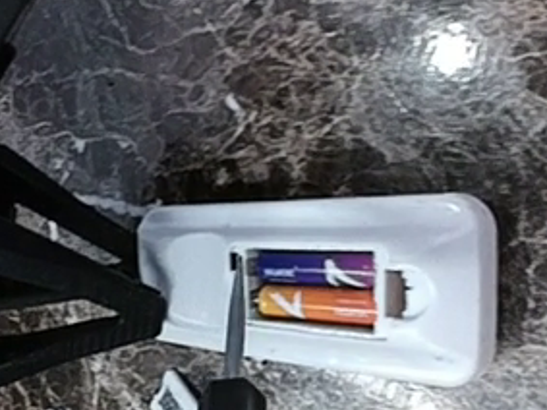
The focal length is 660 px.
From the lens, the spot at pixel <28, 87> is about 32 centimetres away.
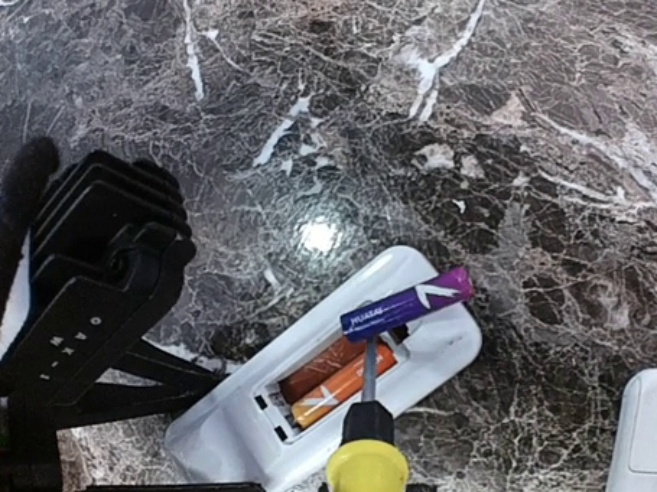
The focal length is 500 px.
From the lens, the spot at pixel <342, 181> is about 20 centimetres away.
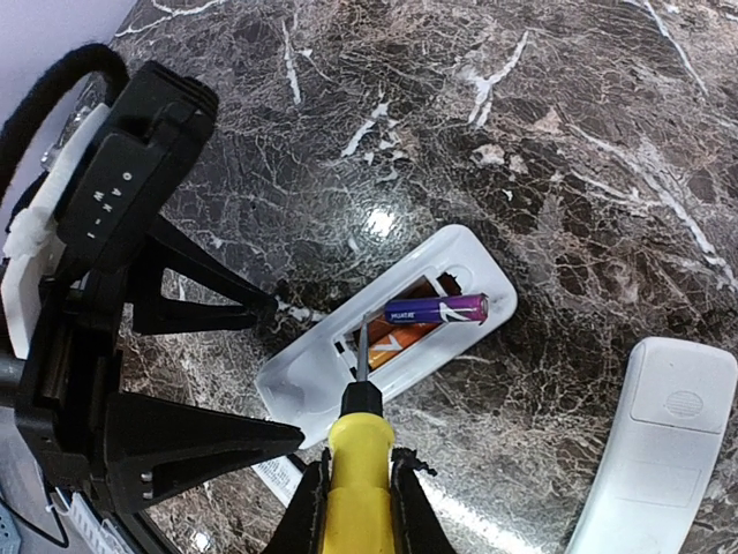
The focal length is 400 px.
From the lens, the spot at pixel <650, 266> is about 14 centimetres away.
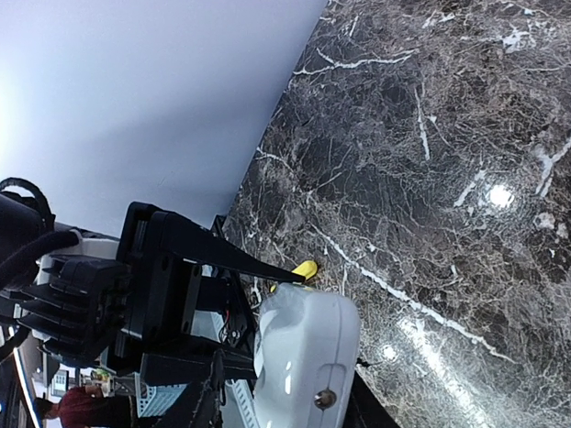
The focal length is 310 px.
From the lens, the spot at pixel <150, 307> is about 15 centimetres away.
